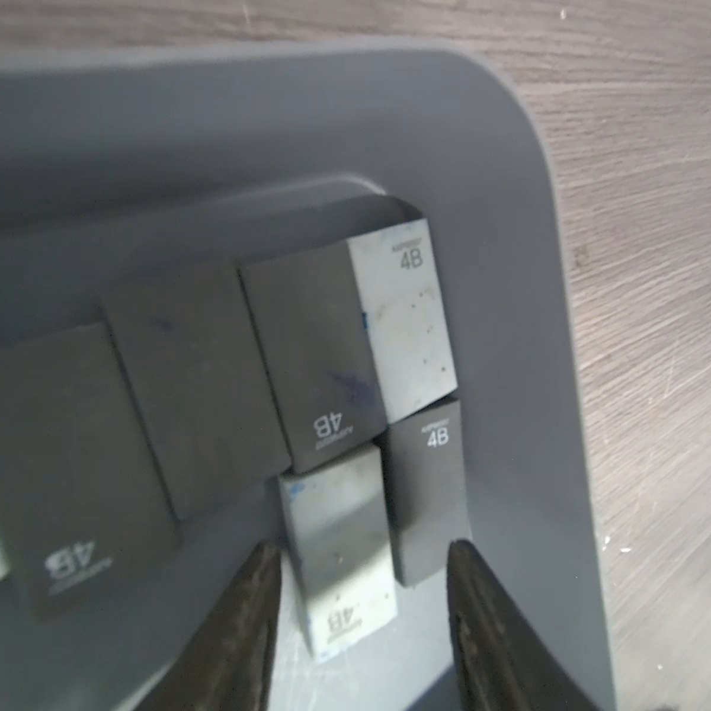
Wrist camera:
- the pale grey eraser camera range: 88 millimeters
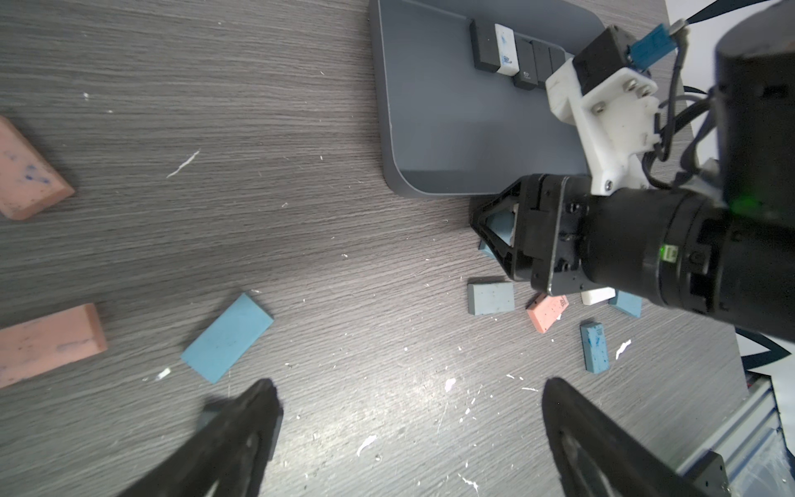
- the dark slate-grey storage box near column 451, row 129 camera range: 257 millimeters
